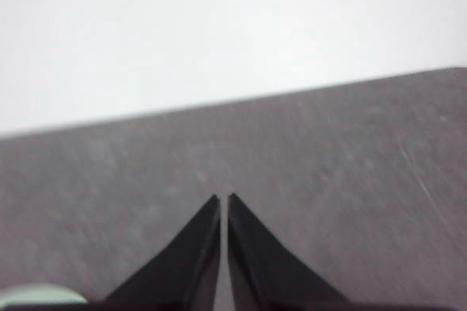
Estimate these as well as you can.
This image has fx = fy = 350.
Along the tool axis, the green plate at (x=23, y=296) sits beyond the tool tip by 14.1 cm.
The side offset from the fingertips to the green plate at (x=23, y=296) works out to 18.3 cm to the left.
